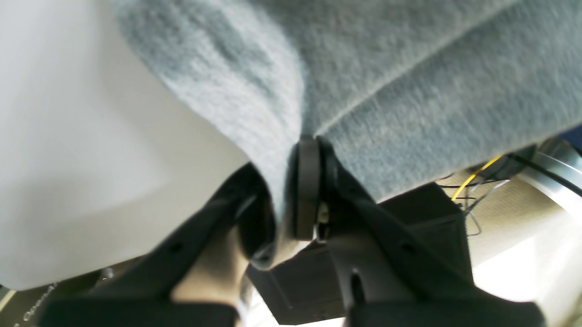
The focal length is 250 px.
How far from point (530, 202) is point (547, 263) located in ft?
1.162

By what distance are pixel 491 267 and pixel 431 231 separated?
1.028 meters

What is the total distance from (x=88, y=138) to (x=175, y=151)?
0.165 feet

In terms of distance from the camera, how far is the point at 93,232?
0.164 m

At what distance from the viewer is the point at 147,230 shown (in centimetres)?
15.9

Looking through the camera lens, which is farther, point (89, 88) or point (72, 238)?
point (72, 238)

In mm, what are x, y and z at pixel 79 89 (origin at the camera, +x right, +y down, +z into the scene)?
(-108, -39, 122)

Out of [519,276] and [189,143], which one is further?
[519,276]

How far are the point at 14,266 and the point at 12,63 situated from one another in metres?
0.162

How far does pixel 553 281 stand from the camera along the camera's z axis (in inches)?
43.04

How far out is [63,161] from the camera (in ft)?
0.468

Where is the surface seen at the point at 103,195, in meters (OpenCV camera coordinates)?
(-0.118, 0.018, 0.150)

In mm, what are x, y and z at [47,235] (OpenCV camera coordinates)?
(-172, 48, 169)

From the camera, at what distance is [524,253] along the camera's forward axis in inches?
41.00

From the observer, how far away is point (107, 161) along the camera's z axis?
139 millimetres

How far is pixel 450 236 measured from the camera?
0.380m

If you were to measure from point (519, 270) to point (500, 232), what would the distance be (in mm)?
251

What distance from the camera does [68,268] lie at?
0.180 m

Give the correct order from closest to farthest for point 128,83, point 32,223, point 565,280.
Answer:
point 128,83 < point 32,223 < point 565,280

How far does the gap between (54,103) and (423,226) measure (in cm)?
42.7

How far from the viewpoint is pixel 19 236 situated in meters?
0.172

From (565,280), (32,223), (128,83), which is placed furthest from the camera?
(565,280)

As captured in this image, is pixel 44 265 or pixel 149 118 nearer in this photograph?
pixel 149 118
